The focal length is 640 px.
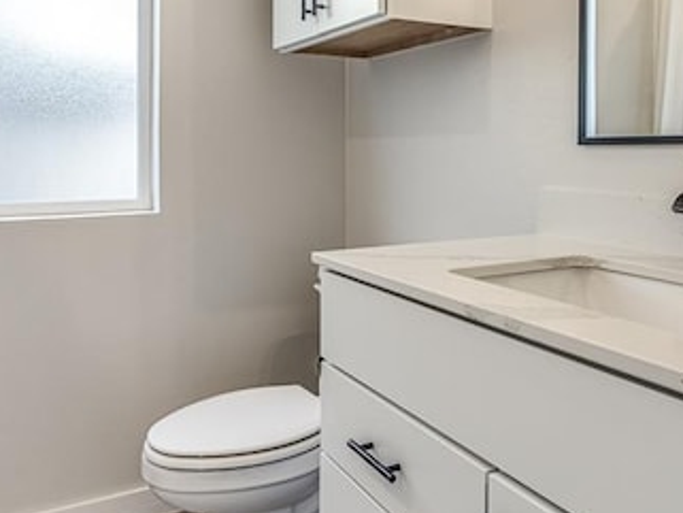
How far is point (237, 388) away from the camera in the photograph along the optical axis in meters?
2.10

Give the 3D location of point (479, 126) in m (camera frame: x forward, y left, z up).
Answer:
(1.58, -0.35, 0.33)

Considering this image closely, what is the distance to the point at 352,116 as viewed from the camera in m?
2.11

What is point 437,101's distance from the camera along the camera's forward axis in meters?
1.71

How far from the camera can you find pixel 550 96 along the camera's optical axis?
138 centimetres

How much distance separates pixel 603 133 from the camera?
1.27m

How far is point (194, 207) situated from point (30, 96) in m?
0.55

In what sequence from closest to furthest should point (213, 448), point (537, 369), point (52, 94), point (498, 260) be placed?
point (537, 369)
point (498, 260)
point (213, 448)
point (52, 94)

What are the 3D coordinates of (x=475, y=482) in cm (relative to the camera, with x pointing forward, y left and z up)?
(82, -16, -27)

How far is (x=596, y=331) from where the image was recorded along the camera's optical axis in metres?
0.66

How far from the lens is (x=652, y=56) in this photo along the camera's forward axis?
1.17 meters

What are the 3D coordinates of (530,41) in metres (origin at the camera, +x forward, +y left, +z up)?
(1.40, -0.43, 0.49)

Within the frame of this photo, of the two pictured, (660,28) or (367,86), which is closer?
(660,28)

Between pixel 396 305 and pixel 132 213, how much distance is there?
3.82 feet

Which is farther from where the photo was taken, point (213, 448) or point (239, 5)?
point (239, 5)

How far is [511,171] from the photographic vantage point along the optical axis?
4.93 ft

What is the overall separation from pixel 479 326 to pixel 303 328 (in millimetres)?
1431

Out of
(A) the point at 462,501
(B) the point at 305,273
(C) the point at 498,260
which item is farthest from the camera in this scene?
(B) the point at 305,273

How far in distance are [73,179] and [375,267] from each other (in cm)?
118

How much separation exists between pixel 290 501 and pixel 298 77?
4.06 feet

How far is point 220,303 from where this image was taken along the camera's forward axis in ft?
6.68

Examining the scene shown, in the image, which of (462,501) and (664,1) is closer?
(462,501)

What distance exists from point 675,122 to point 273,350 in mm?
1415
